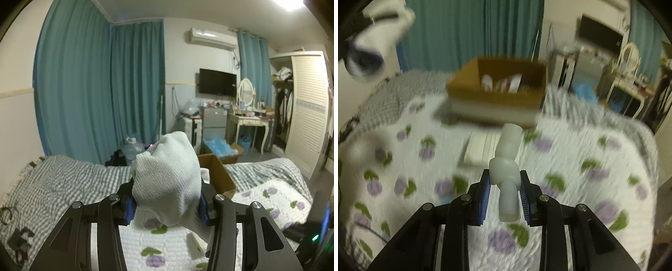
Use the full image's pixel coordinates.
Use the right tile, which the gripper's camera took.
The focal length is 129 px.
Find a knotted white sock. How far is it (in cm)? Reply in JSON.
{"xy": [506, 173], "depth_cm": 10.8}
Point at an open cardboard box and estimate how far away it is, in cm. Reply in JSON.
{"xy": [497, 92], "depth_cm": 24.3}
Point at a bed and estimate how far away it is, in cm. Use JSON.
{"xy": [578, 158], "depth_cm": 24.1}
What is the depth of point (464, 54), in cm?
137.7
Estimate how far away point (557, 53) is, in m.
1.326
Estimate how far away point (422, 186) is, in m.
0.217
